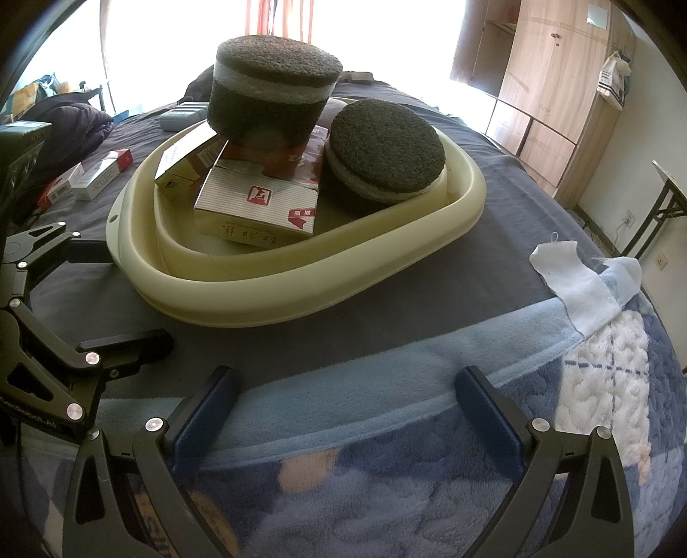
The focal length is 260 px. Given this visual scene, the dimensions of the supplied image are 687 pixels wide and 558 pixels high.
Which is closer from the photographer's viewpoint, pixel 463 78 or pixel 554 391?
pixel 554 391

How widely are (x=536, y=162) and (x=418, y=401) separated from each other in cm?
155.3

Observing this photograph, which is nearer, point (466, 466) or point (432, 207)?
point (466, 466)

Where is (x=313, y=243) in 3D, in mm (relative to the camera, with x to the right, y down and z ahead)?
(-16, -20, 126)

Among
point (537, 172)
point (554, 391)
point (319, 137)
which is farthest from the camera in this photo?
point (537, 172)

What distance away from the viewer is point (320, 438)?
0.318ft

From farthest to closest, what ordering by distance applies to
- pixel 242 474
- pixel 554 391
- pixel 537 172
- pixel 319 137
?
pixel 537 172 → pixel 319 137 → pixel 554 391 → pixel 242 474

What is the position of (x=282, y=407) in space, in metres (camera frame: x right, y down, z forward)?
(-0.029, 0.054, 0.106)

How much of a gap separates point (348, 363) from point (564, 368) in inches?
4.95

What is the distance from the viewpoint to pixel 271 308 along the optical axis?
10.5 cm

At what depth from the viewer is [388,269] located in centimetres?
12.0

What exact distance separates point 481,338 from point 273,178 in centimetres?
13.7

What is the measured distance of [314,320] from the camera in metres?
0.14

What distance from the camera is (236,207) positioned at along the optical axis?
111mm

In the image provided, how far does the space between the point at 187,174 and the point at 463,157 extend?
0.21m

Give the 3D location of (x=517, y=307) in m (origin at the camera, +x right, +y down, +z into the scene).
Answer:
(0.107, 0.014, 0.143)

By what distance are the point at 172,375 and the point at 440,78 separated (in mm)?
1886

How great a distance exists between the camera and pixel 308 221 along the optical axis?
12.5cm

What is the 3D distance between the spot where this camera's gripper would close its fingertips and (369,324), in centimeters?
2.0

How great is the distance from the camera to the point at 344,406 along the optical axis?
10.7cm

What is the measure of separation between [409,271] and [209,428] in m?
0.13

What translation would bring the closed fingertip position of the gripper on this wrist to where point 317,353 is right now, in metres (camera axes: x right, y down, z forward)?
(-0.016, -0.003, -0.004)

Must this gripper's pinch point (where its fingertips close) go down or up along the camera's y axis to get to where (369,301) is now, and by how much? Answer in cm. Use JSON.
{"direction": "up", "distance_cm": 2.8}

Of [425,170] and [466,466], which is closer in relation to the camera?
[466,466]

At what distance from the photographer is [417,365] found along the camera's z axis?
0.392 ft

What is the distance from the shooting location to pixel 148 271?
3.80 inches

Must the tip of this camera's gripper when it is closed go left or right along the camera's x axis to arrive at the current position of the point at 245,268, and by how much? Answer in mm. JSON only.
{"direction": "left", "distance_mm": 49}
